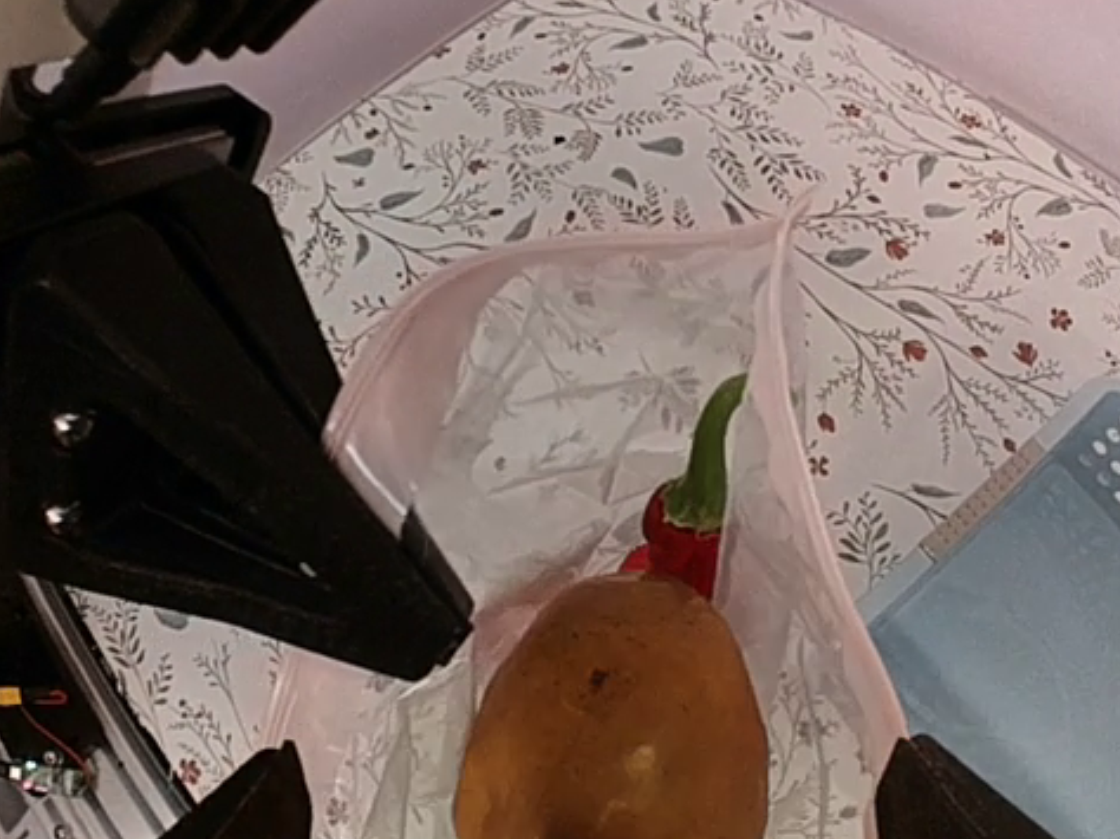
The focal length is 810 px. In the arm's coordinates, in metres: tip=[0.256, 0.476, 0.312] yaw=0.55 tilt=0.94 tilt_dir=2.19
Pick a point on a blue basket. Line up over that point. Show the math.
Blue basket: pixel (1095, 636)
Where the gripper would land: (607, 788)
Error right in the image ~ 0.242 m
Error up in the image ~ 0.046 m
Image right, in the arm's axes = (cos(yaw), sin(yaw)) = (cos(0.55), sin(0.55)) = (0.853, 0.523)
Image up, in the arm's axes = (-sin(yaw), cos(yaw)) = (-0.523, 0.853)
Move = error right * image right + error up * image up = 0.242 * (0.853, 0.523) + 0.046 * (-0.523, 0.853) = (0.182, 0.166) m
Goal = tip + move = (0.256, 0.476) + (0.182, 0.166) = (0.438, 0.642) m
Length of the move = sqrt(0.182**2 + 0.166**2) = 0.246 m
Lined up already (within 0.02 m)? 0.246 >= 0.02, so no
